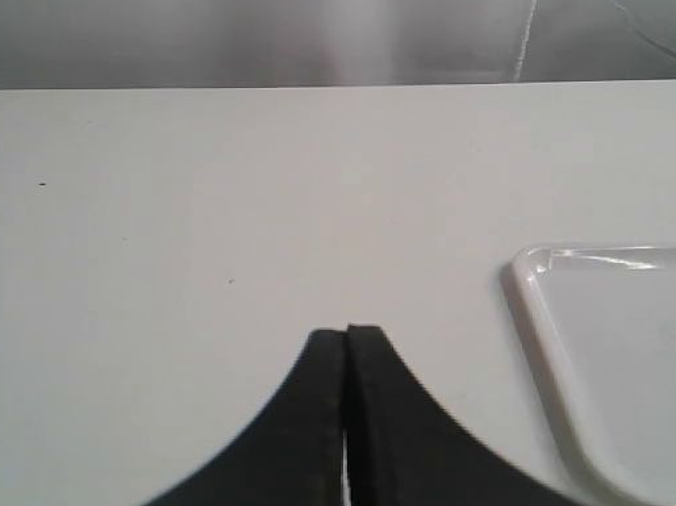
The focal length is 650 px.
[request] How far away from the viewer does point (620, 36) sit? Report lengths in inches. Leave out the unit.
[reply] 26.0
[request] How far away from the viewer does point (475, 172) sit? Report lengths in inches. Leave out the unit.
[reply] 19.9
[request] How far away from the viewer does point (5, 170) sit? Report lengths in inches. Leave out the unit.
[reply] 20.2
[request] How far away from the viewer does point (166, 444) sit? Report lengths in inches. Leave out the unit.
[reply] 12.8
[request] How far away from the viewer does point (296, 234) sit? Report lengths in inches. Leave out the unit.
[reply] 17.6
[request] How far away from the viewer does point (266, 427) sit? Report lengths in inches. Leave out the unit.
[reply] 3.2
